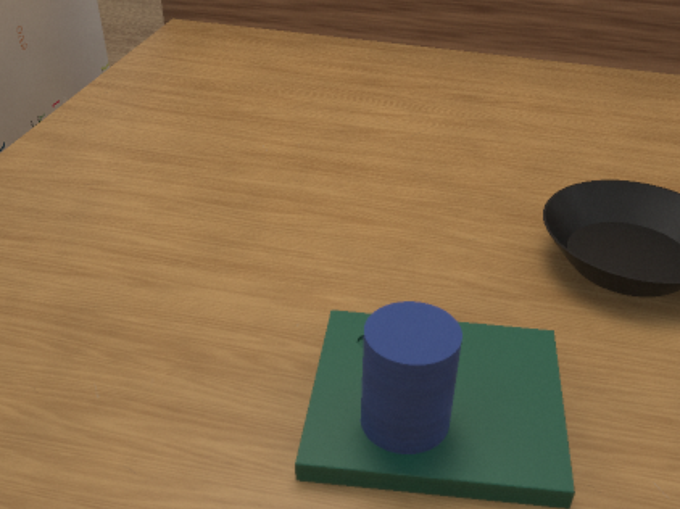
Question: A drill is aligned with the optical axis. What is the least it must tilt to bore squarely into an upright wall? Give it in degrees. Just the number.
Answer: 34

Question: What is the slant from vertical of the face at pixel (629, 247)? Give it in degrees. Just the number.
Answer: 90

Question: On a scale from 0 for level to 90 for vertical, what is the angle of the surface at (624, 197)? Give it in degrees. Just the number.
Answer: 51

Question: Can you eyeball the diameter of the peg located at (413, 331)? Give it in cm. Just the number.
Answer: 4.8

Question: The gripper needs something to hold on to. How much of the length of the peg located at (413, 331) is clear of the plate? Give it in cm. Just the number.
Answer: 6.2

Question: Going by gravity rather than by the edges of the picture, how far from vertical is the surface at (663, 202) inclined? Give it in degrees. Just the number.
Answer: 38

